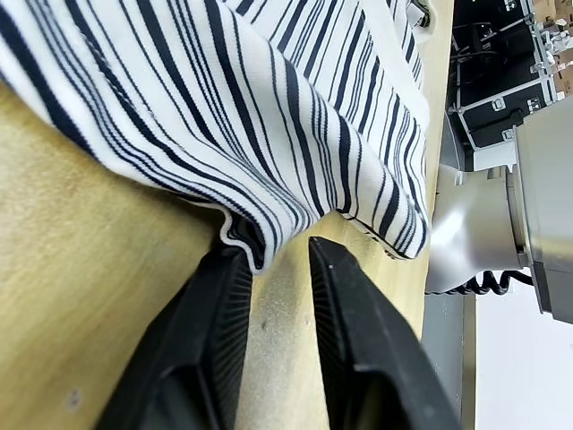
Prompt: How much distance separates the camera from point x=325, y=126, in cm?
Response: 9.1 cm

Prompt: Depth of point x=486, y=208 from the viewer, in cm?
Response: 20.4 cm

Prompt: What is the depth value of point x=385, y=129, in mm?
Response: 147 mm

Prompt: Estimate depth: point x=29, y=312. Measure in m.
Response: 0.053 m

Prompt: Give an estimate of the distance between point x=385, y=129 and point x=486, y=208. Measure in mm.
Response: 118 mm

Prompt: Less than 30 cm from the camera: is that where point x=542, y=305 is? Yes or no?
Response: Yes

